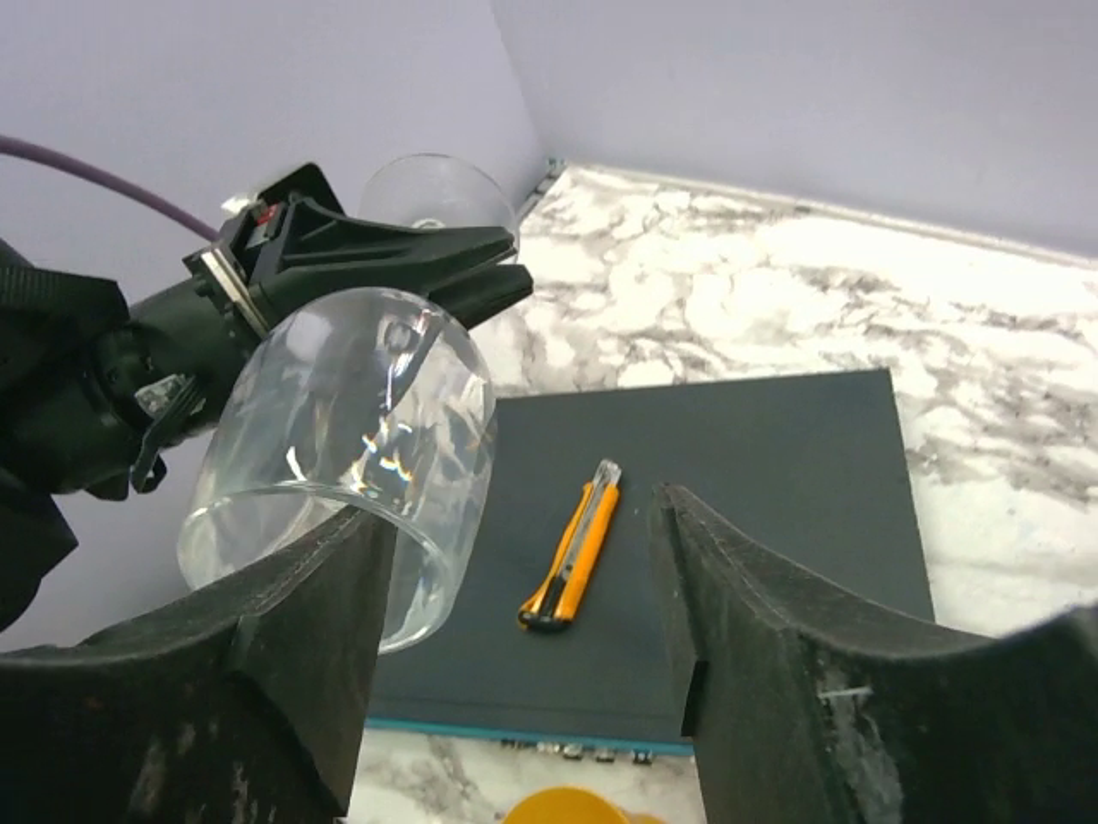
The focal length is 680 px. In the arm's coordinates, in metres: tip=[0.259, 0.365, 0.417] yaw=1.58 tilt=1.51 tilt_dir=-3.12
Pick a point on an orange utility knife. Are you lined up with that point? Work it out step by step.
Orange utility knife: at (551, 610)
Where the gripper would land if it went straight down: (714, 780)
Error right in the image ≈ -0.095 m
Error up in the image ≈ 0.108 m
Image right, in the arm's axes = (cos(yaw), sin(yaw)) = (cos(1.58), sin(1.58)) = (-0.009, 1.000)
Image up, in the arm's axes = (-sin(yaw), cos(yaw)) = (-1.000, -0.009)
Move = error right · image right + error up · image up = -0.095 · (-0.009, 1.000) + 0.108 · (-1.000, -0.009) = (-0.107, -0.096) m
Goal = tip + move = (0.259, 0.365) + (-0.107, -0.096) = (0.152, 0.269) m
Distance to move = √((-0.107)² + (-0.096)²) = 0.144 m
Lined up (within 0.02 m)? 0.144 ≥ 0.02, so no
